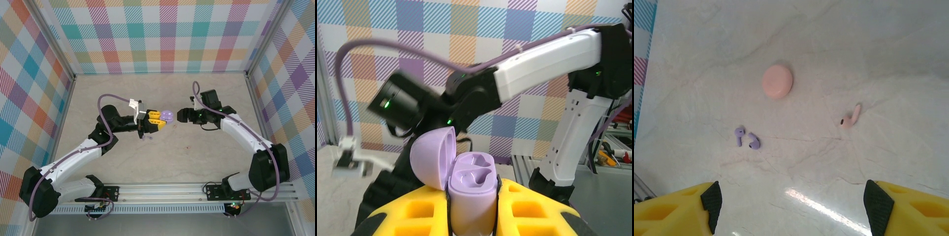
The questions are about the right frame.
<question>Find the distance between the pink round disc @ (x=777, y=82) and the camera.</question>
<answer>271 millimetres</answer>
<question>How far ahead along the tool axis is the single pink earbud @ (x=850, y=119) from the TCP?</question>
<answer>131 millimetres</answer>
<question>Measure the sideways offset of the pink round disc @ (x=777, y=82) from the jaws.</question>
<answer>19 millimetres to the left</answer>
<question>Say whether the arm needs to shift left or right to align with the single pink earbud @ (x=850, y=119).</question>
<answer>right</answer>
